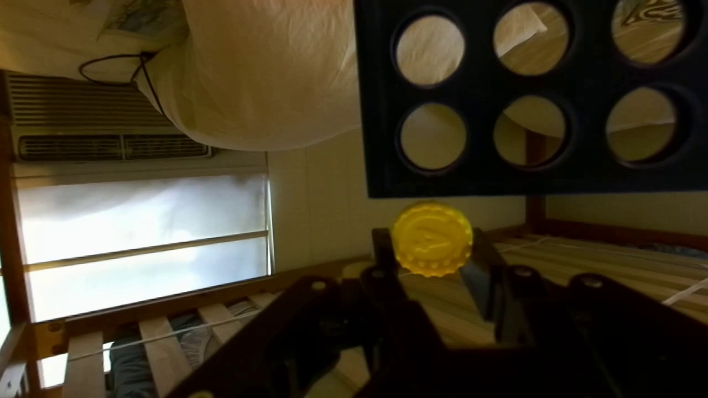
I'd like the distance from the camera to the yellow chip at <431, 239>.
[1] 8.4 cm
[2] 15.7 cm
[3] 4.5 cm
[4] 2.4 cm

2

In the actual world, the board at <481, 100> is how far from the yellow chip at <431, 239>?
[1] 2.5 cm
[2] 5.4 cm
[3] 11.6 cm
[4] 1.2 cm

2

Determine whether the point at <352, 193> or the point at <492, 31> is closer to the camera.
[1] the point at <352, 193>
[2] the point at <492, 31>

2

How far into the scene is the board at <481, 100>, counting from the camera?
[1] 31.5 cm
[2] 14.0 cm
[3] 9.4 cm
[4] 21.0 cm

2

